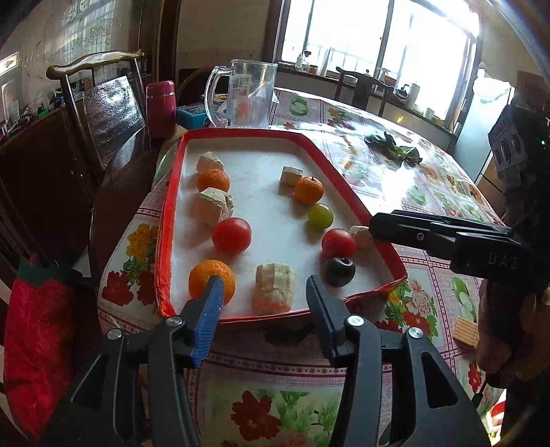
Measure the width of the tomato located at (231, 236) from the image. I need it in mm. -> 34 millimeters, roughly.
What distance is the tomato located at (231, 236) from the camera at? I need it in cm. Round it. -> 17 centimeters.
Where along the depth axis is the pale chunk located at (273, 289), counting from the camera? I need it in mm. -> 142 millimeters from the camera.
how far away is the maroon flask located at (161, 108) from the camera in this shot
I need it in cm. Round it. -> 37 centimeters or so.
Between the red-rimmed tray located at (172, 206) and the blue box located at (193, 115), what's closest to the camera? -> The red-rimmed tray.
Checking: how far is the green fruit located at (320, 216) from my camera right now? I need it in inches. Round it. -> That's 8 inches.
